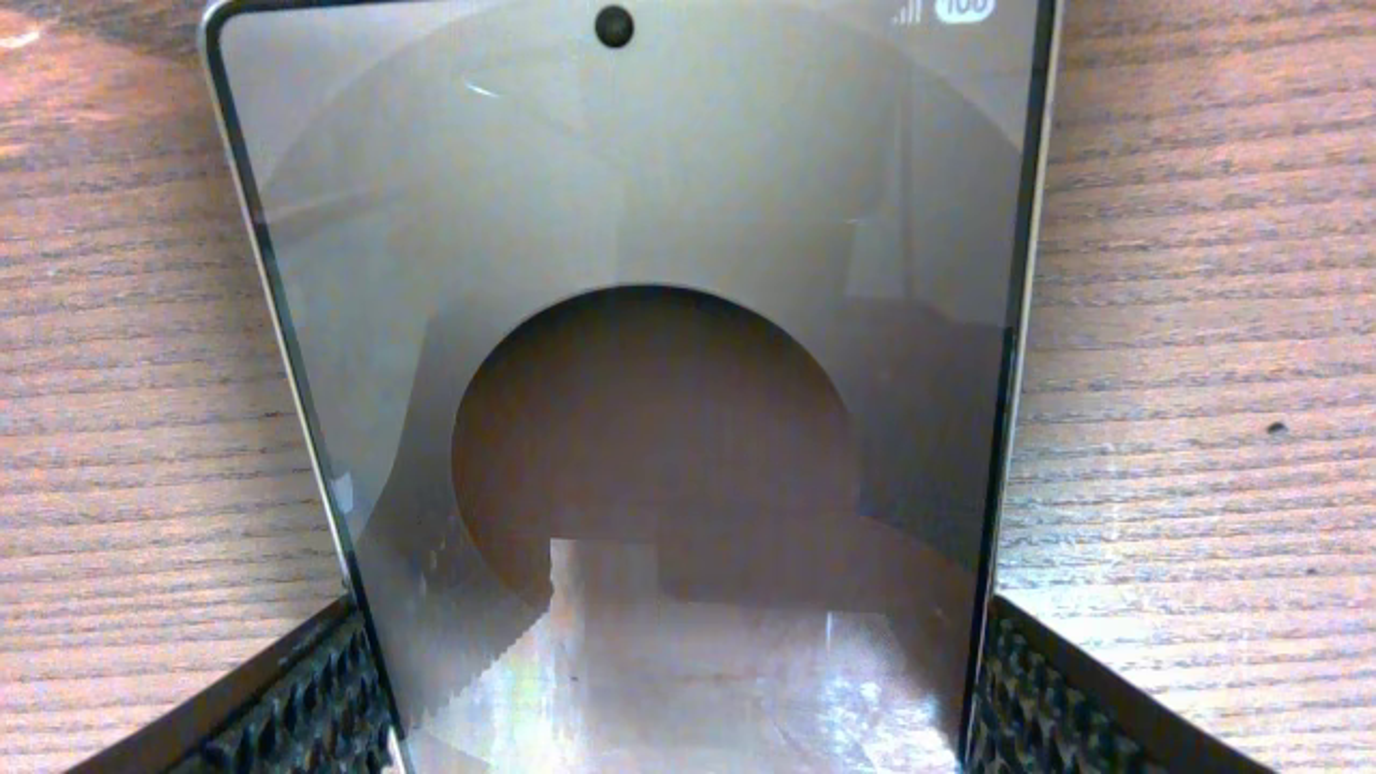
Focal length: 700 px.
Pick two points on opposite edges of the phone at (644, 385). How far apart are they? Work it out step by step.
Physical size ≈ 7.7 cm
Opposite edges: (293, 385), (1015, 385)
Size in the image = 1015 − 293 = 722 px
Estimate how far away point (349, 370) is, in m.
0.073
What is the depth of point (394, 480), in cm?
7.7
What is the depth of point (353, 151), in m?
0.064
